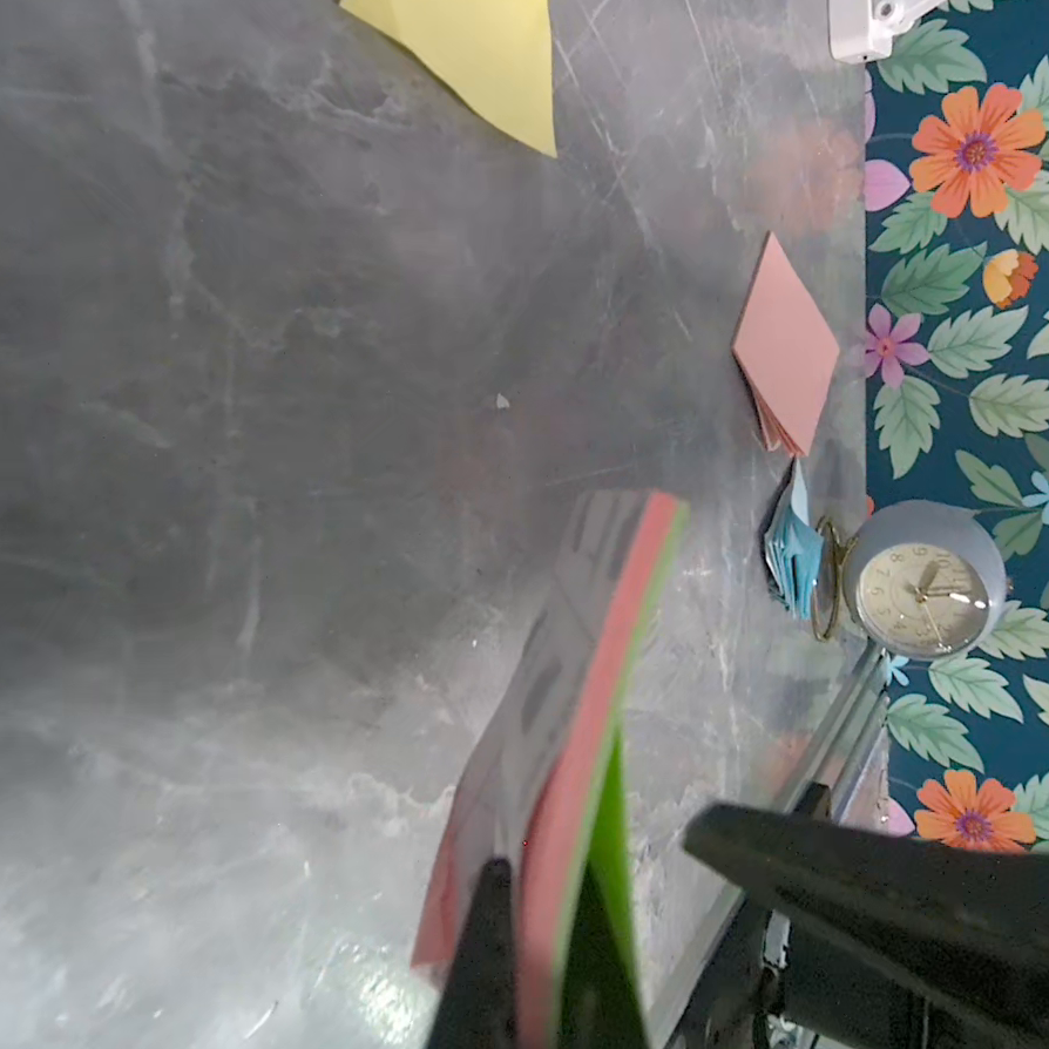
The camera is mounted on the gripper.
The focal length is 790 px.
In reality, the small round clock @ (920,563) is 9 cm wide.
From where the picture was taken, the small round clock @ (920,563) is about 46 cm away.
